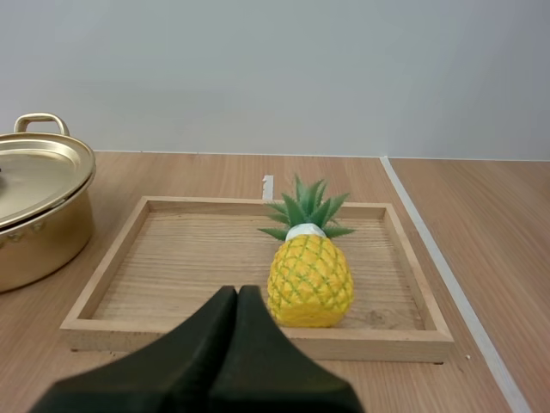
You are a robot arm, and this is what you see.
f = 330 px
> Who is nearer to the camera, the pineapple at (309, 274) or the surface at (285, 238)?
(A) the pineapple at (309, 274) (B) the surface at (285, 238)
(A)
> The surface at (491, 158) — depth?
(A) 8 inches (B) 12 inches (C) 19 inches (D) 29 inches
(C)
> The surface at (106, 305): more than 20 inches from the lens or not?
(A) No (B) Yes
(A)
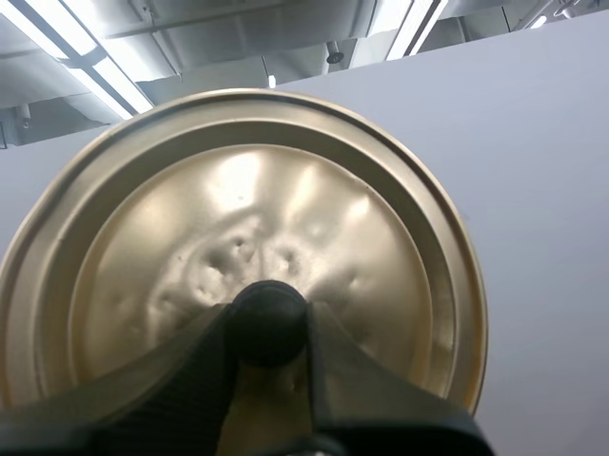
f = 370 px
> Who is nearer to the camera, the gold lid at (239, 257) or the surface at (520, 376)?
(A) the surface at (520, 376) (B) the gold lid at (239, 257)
(B)
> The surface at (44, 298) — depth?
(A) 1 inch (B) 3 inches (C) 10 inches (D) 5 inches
(D)
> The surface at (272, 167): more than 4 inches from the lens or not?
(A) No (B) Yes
(B)
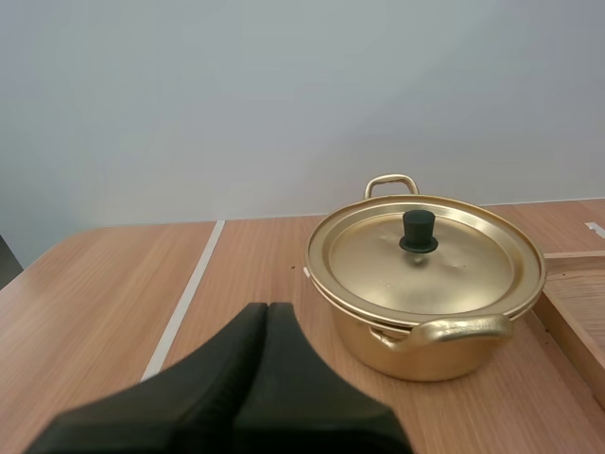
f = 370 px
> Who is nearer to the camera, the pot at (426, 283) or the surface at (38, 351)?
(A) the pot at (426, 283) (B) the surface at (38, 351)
(A)
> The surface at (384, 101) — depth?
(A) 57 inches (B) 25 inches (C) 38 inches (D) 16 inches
(D)
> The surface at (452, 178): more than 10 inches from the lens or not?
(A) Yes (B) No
(A)
